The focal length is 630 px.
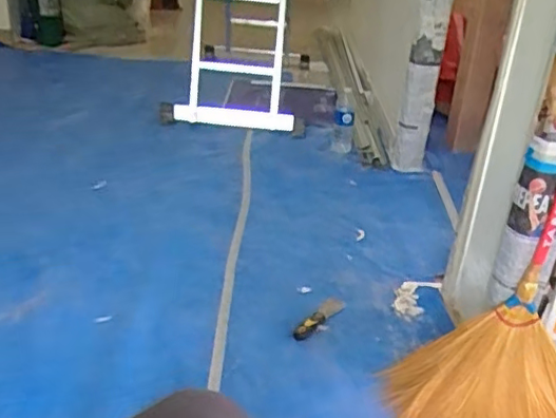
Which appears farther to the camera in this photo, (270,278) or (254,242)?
(254,242)

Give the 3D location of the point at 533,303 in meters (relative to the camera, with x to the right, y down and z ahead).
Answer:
(0.513, 0.190, 1.233)

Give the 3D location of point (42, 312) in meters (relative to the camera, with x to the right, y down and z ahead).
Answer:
(-0.541, 0.241, 1.486)

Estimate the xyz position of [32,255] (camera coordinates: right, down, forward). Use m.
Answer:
(-0.632, 0.122, 1.668)

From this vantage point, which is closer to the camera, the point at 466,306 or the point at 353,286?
the point at 466,306

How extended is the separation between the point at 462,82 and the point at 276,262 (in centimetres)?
120.9

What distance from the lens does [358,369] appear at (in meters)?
1.320

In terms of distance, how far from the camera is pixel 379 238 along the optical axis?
189.2 centimetres

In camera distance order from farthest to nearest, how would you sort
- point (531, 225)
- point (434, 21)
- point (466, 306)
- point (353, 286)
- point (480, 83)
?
point (480, 83) → point (434, 21) → point (353, 286) → point (466, 306) → point (531, 225)

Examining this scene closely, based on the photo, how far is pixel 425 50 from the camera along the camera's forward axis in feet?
6.762

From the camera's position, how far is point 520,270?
122.7cm

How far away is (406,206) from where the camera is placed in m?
2.048

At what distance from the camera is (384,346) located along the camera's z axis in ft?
4.570

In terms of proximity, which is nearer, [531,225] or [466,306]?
[531,225]

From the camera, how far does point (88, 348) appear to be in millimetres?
1390

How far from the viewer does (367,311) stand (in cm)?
155.5

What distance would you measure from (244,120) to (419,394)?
158.2 cm

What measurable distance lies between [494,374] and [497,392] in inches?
1.40

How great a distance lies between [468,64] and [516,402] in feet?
5.045

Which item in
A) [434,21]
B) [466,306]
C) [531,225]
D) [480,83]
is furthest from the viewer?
[480,83]

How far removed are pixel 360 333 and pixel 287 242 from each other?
45.1 cm

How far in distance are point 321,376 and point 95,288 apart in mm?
640

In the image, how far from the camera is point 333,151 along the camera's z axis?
242.4 cm
